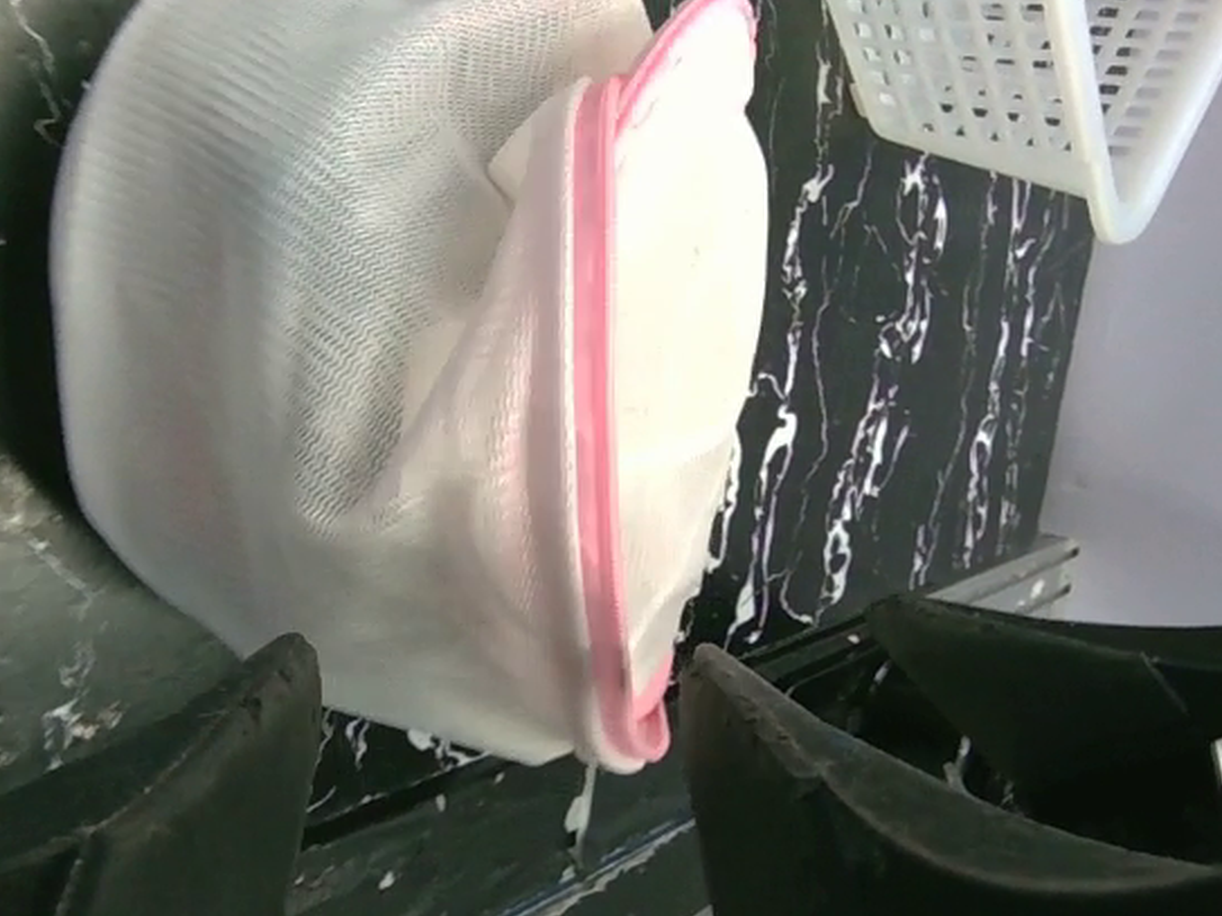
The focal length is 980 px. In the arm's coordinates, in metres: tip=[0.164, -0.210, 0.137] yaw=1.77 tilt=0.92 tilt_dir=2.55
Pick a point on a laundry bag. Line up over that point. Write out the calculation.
Laundry bag: at (412, 217)
Where the gripper would land: (399, 617)
Offset right in the image ≈ 0.008 m
Offset up in the image ≈ 0.066 m
Image right, in the arm's axes = (cos(yaw), sin(yaw)) = (cos(1.77), sin(1.77)) = (-0.198, 0.980)
Image up, in the arm's axes = (-sin(yaw), cos(yaw)) = (-0.980, -0.198)
Move = offset right × image right + offset up × image up = 0.008 × (-0.198, 0.980) + 0.066 × (-0.980, -0.198) = (-0.066, -0.005) m
Target = tip + move = (0.164, -0.210) + (-0.066, -0.005) = (0.098, -0.215) m
Length of the move = √((-0.066)² + (-0.005)²) = 0.066 m
Lined up to begin with (within 0.02 m)? 0.066 ≥ 0.02, so no
